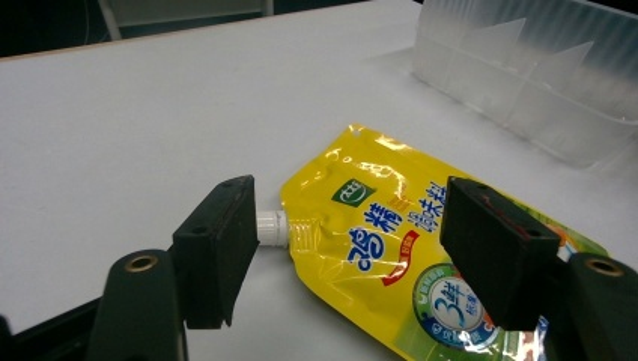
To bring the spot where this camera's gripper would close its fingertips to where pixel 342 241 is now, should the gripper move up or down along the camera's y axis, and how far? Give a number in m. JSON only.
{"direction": "down", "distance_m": 0.027}

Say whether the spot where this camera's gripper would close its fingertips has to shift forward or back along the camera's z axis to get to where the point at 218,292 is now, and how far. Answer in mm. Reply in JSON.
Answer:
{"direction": "back", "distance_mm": 45}

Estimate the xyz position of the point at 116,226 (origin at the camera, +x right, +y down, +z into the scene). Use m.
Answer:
(-0.128, 0.029, 0.204)

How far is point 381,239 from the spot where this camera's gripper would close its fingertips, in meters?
0.082

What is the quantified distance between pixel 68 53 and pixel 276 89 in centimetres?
23.9

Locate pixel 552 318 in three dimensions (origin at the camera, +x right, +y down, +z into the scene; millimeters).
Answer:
(49, 29, 67)

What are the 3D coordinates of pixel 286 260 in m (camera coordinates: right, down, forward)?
(-0.020, 0.049, 0.198)

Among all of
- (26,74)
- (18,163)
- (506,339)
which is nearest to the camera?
(506,339)

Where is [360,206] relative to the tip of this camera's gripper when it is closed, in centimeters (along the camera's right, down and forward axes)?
(1.6, 0.9, 9.1)

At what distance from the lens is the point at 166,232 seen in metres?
0.204

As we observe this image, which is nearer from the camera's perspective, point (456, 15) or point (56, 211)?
point (56, 211)

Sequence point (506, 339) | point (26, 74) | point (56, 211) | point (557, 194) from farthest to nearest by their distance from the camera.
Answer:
point (26, 74) → point (557, 194) → point (56, 211) → point (506, 339)

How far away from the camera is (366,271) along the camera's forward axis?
0.176 meters

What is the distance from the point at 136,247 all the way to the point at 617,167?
15.51 inches

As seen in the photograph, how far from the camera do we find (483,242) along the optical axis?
8.4 cm

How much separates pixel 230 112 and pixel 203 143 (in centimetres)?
5.0

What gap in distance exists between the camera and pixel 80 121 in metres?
0.276

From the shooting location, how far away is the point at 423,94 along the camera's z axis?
35.8cm

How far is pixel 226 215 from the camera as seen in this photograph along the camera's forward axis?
0.076 meters

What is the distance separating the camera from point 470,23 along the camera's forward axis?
1.322ft

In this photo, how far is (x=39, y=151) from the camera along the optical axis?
24.6 cm

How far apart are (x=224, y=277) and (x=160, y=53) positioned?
38.6 cm

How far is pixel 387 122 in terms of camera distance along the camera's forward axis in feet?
1.022

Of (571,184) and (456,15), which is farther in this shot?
(456,15)

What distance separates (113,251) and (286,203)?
0.348 ft

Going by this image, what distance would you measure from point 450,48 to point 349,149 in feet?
0.563
